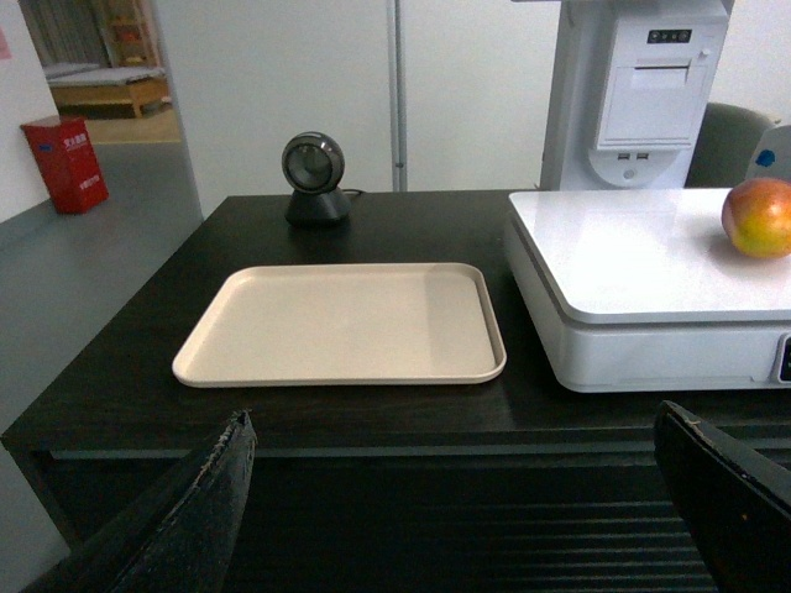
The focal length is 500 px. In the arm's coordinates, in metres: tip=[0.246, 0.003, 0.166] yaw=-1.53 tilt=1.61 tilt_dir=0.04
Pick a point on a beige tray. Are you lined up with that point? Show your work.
Beige tray: at (340, 324)
Going straight down, the gripper lands: below the image
Gap right in the image ~ -0.075 m
Gap up in the image ~ 0.368 m
Image right, in the arm's axes = (cos(yaw), sin(yaw)) = (cos(-1.53), sin(-1.53)) = (0.041, -0.999)
Image up, in the arm's axes = (-sin(yaw), cos(yaw)) = (0.999, 0.041)
Move = gap right * image right + gap up * image up = -0.075 * (0.041, -0.999) + 0.368 * (0.999, 0.041) = (0.365, 0.090) m
Target = tip + move = (0.246, 0.003) + (0.365, 0.090) = (0.611, 0.093) m
Distance to move = sqrt(0.365**2 + 0.090**2) = 0.376 m
Lined up (within 0.02 m)? 0.376 >= 0.02, so no
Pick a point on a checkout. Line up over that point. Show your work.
Checkout: at (372, 426)
Going straight down, the gripper lands: below the image
Gap right in the image ~ -0.035 m
Gap up in the image ~ 0.224 m
Image right, in the arm's axes = (cos(yaw), sin(yaw)) = (cos(-1.53), sin(-1.53)) = (0.041, -0.999)
Image up, in the arm's axes = (-sin(yaw), cos(yaw)) = (0.999, 0.041)
Move = gap right * image right + gap up * image up = -0.035 * (0.041, -0.999) + 0.224 * (0.999, 0.041) = (0.222, 0.044) m
Target = tip + move = (0.246, 0.003) + (0.222, 0.044) = (0.468, 0.047) m
Distance to move = sqrt(0.222**2 + 0.044**2) = 0.226 m
Already lined up (within 0.02 m)? 0.226 >= 0.02, so no
